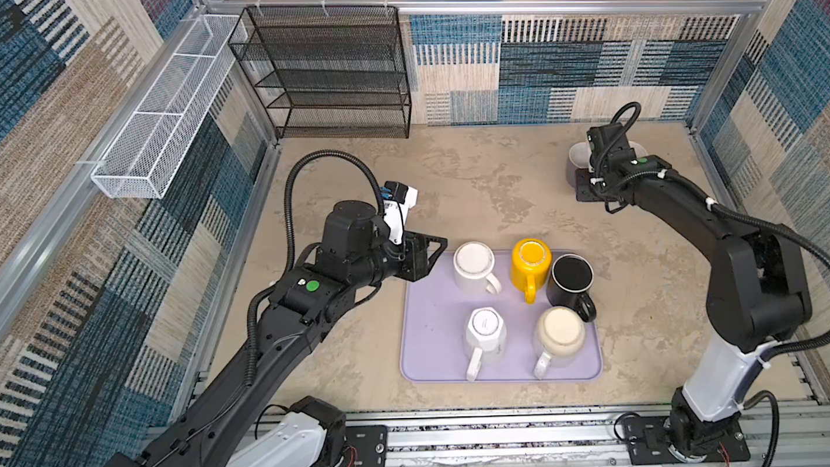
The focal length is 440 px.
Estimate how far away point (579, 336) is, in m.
0.777
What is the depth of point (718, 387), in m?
0.594
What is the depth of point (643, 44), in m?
1.087
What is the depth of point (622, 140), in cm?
75.1
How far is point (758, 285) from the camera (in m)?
0.494
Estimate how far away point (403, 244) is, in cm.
66.4
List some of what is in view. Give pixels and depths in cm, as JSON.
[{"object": "black ceramic mug", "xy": [571, 275], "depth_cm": 84.8}, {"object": "black mesh wire shelf", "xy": [318, 71], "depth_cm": 112.6}, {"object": "white upside-down mug", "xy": [473, 263], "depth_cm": 88.6}, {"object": "cream upside-down mug", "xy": [560, 330], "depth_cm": 78.8}]
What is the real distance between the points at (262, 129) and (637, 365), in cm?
107.8
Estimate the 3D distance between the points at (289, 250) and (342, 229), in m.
0.111
